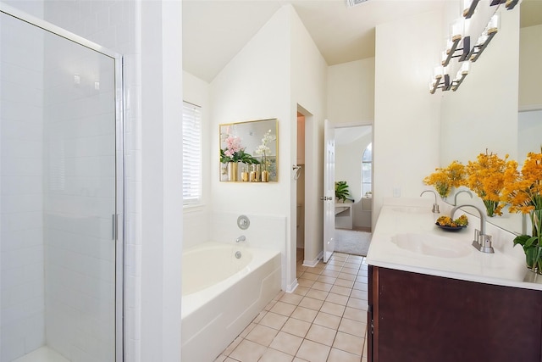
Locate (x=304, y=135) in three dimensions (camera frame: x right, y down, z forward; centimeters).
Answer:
(53, -73, 392)

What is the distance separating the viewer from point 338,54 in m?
3.75

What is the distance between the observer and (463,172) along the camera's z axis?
6.23 feet

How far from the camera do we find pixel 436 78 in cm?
239

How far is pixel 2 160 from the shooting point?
1.42 metres

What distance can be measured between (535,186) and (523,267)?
375 mm

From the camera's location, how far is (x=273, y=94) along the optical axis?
2.71m

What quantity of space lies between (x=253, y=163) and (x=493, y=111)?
6.77 feet

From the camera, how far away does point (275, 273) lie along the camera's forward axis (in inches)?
101

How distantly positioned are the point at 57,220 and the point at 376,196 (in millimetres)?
3121

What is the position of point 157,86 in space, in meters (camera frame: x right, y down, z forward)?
(-0.54, -0.45, 1.16)

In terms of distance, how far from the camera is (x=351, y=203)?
5906mm

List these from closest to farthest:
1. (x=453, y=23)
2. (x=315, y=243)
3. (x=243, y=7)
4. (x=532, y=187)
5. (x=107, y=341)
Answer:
(x=532, y=187) < (x=107, y=341) < (x=453, y=23) < (x=243, y=7) < (x=315, y=243)

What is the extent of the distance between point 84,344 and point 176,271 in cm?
79

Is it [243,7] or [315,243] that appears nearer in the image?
[243,7]

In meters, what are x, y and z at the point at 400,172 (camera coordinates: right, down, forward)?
(1.58, -0.10, 3.02)

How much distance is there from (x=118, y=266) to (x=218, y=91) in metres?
2.36

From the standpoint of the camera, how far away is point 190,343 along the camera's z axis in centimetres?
149

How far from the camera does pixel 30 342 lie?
1.57 meters

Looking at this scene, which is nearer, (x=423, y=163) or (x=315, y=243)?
(x=423, y=163)

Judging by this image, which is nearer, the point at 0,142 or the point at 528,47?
the point at 528,47

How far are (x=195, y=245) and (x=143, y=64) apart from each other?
6.99 ft

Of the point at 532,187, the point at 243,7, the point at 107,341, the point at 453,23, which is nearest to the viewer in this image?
the point at 532,187
